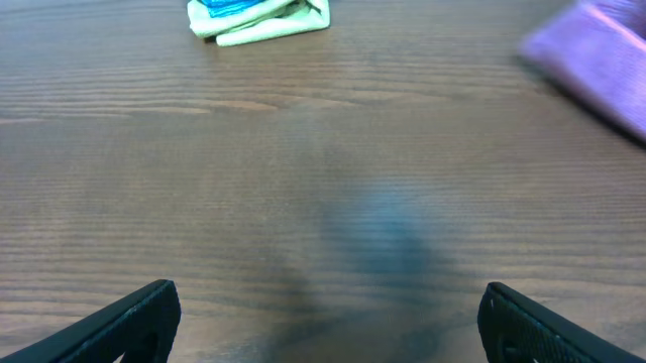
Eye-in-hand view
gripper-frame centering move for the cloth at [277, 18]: Left: 0.055 metres; up: 0.076 metres.
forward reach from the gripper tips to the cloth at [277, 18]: 0.341 metres.
